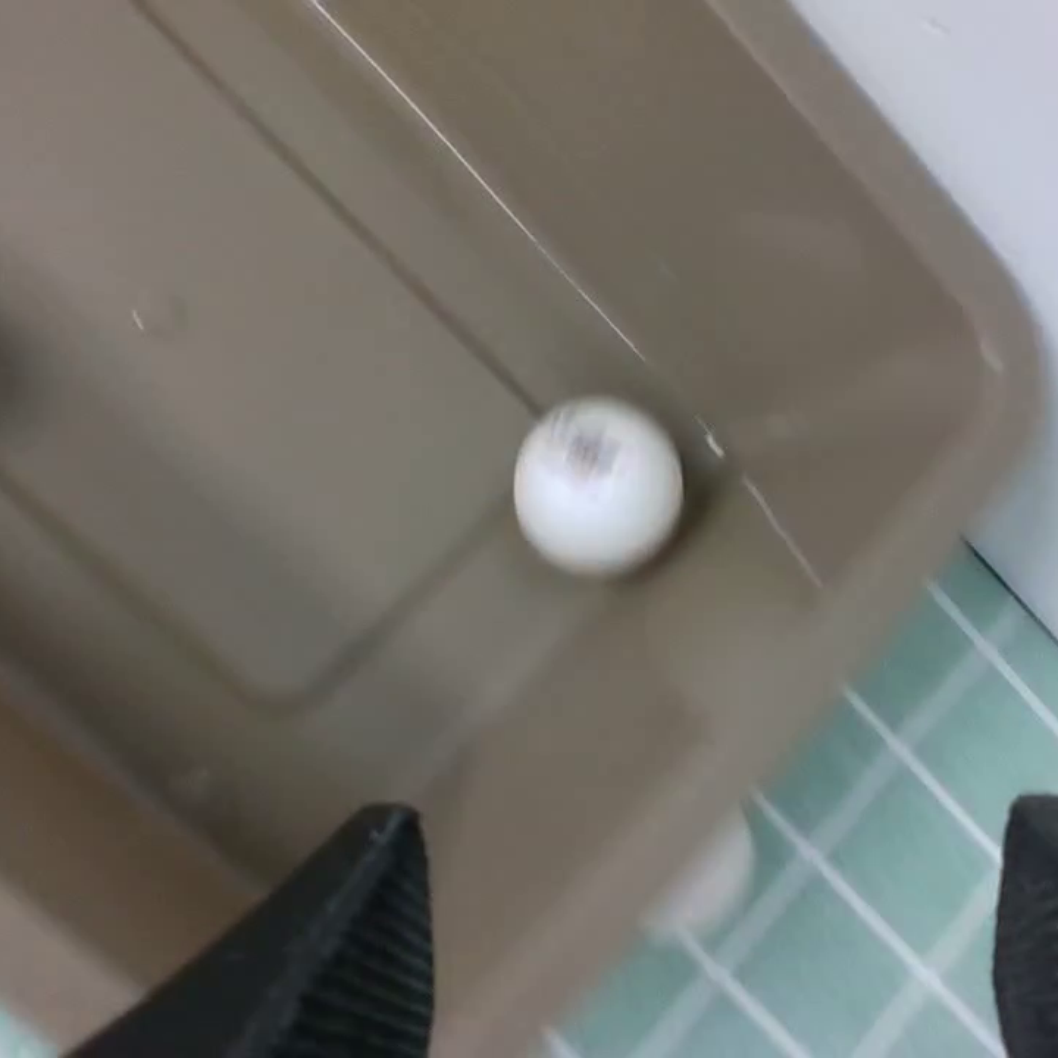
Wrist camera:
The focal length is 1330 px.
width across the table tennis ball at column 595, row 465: 4.1cm.
